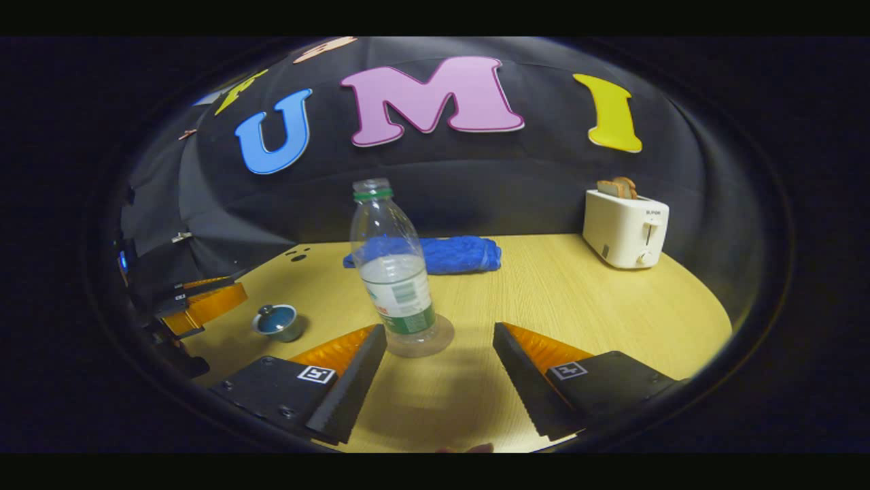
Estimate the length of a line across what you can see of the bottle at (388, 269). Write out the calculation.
Actual size ~ 6.1 cm
Edges: (362, 280), (423, 256)
Size in pixels = sqrt((423 - 362)**2 + (280 - 256)**2) = 66 px
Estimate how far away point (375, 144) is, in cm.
47.0
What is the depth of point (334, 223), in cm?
60.0
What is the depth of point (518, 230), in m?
0.577
